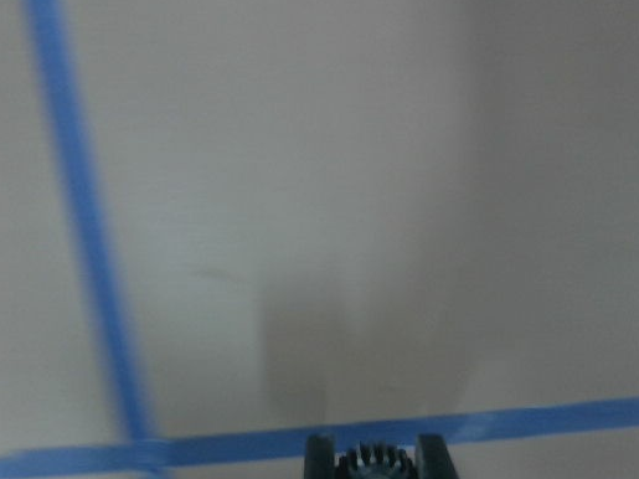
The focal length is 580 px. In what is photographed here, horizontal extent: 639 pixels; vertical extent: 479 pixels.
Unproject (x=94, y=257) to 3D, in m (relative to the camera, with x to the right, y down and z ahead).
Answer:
(-0.067, 0.005, 0.173)

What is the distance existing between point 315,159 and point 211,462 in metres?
0.101

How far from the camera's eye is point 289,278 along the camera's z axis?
0.173 meters

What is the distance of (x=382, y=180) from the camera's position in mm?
169

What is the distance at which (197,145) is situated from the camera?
0.552 ft

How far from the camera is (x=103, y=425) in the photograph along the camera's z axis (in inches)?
7.09

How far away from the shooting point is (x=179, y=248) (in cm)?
17.2

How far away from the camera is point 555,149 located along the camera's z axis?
0.546ft

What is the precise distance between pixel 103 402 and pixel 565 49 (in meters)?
0.173

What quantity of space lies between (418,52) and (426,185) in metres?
0.037

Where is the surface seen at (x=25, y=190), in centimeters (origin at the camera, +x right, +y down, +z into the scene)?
(-8.6, -1.4, 17.1)

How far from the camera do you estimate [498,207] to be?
169 millimetres

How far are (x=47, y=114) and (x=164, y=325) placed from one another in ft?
0.228

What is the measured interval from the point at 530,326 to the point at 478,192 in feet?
0.146

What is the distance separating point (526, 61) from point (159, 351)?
0.451 ft

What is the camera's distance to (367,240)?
0.561 feet

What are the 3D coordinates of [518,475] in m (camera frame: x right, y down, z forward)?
(0.064, 0.076, 0.180)

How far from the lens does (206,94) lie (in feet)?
0.545
